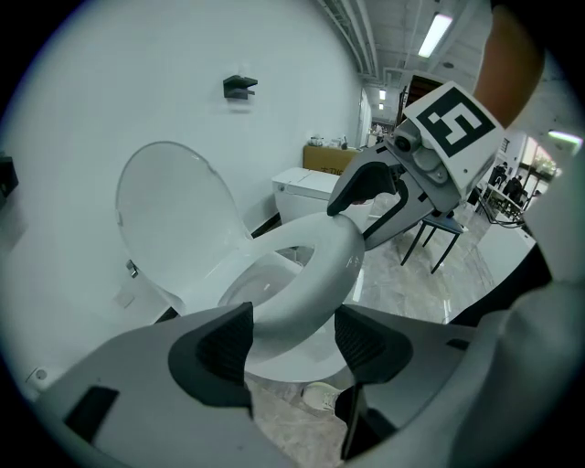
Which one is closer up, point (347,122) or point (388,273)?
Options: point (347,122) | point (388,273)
point (388,273)
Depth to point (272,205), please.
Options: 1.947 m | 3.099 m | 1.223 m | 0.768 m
1.223 m
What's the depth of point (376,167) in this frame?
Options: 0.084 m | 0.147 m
0.147 m
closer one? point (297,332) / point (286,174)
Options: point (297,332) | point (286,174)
point (297,332)
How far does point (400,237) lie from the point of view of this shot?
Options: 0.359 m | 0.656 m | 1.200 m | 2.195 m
1.200 m
